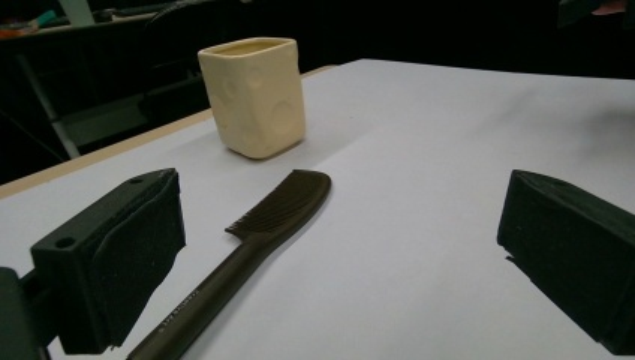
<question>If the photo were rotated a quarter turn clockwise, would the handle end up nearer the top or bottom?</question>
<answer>Top</answer>
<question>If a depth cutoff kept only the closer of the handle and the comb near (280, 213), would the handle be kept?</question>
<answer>Yes</answer>
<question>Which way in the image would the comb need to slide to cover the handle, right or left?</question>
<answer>Left</answer>
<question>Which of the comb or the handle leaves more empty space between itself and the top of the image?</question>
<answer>The handle</answer>
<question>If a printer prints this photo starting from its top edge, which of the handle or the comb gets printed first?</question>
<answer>The comb</answer>
